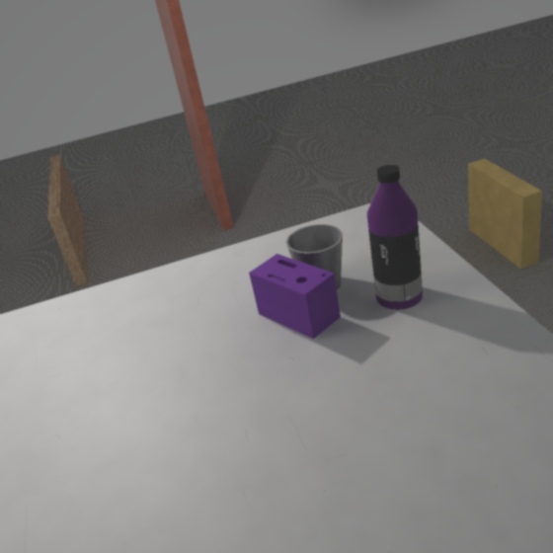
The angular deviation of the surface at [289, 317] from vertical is 0°.
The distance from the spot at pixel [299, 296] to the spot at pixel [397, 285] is 0.144 meters.
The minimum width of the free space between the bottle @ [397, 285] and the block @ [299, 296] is 0.062 meters.
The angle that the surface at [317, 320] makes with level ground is 90°.
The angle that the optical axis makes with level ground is 32°.
